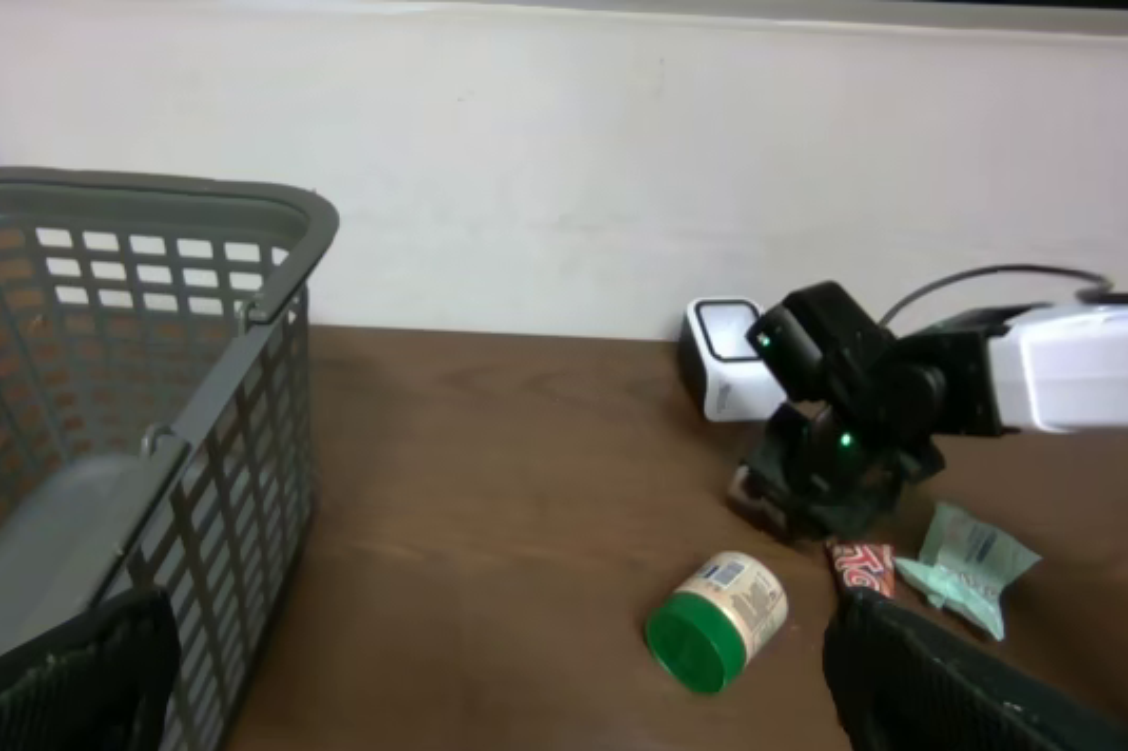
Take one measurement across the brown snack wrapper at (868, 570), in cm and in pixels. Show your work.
True size ≈ 4.6 cm
Endpoints: (835, 570), (892, 570)
Apparent size = 892 - 835 = 57 px
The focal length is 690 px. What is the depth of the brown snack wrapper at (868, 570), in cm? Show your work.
Depth = focal length × true size / apparent size = 690 × 4.6 / 57 = 55.7 cm
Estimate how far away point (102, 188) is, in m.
0.456
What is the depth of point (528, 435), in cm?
68.9
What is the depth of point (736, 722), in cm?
46.3
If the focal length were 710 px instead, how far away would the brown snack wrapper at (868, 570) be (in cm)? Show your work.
Depth = focal length × true size / apparent size = 710 × 4.6 / 57 = 57.3 cm
